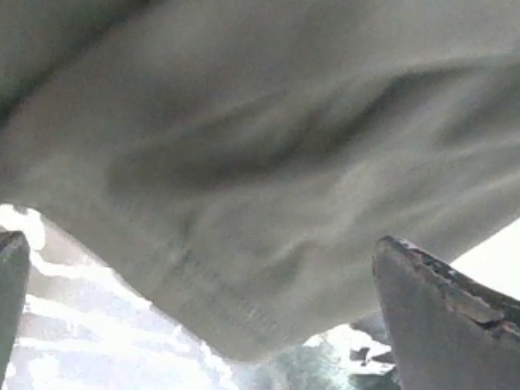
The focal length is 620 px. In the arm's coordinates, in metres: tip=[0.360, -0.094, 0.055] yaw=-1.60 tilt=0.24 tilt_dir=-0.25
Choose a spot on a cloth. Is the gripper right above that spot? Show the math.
Cloth: at (250, 29)
Spot straight below the gripper: (197, 191)
Offset right in the picture ≈ 0.011 m
Offset up in the picture ≈ 0.049 m
Picture right, in the arm's axes = (cos(yaw), sin(yaw)) = (cos(-1.60), sin(-1.60)) = (-0.029, -1.000)
Picture up, in the arm's axes = (-sin(yaw), cos(yaw)) = (1.000, -0.029)
Move = offset right · picture right + offset up · picture up = 0.011 · (-0.029, -1.000) + 0.049 · (1.000, -0.029) = (0.049, -0.012) m
New position = tip + move = (0.360, -0.094) + (0.049, -0.012) = (0.409, -0.106) m
Distance to move = √(0.049² + (-0.012)²) = 0.050 m
Lined up (within 0.02 m)? 0.050 ≥ 0.02, so no
